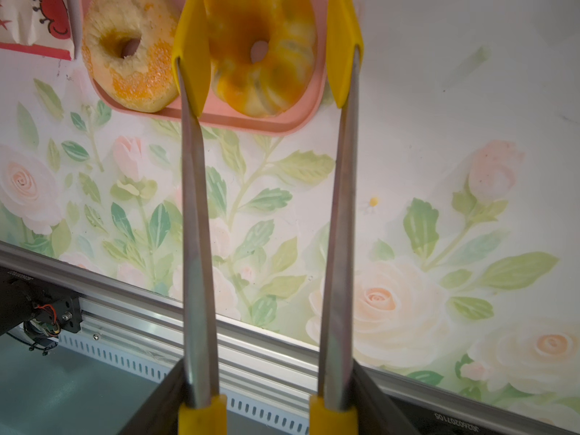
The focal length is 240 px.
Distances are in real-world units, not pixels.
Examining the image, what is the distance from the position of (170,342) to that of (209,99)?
0.296 m

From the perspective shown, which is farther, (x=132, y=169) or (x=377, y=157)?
(x=132, y=169)

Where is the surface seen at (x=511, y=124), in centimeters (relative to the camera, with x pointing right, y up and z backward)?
(16.0, 6.2, -19.7)

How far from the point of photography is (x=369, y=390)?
0.075m

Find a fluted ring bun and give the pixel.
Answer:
[264,56]

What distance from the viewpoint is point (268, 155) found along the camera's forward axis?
0.226 m

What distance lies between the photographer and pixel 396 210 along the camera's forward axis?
8.86 inches

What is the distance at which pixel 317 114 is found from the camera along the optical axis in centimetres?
21.1

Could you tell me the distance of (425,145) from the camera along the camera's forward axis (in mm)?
208

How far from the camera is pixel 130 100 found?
196 mm

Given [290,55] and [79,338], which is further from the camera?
[79,338]

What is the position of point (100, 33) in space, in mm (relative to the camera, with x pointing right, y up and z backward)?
(-148, 134, -181)

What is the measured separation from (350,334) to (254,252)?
0.191 metres

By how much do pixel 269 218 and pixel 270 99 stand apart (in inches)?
4.22

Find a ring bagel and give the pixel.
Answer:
[129, 56]

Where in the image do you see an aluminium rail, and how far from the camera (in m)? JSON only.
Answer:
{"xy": [264, 339], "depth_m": 0.294}

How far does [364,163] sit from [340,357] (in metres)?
0.172

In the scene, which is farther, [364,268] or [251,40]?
[364,268]

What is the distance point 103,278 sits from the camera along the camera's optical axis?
0.306 meters

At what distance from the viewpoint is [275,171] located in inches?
9.03
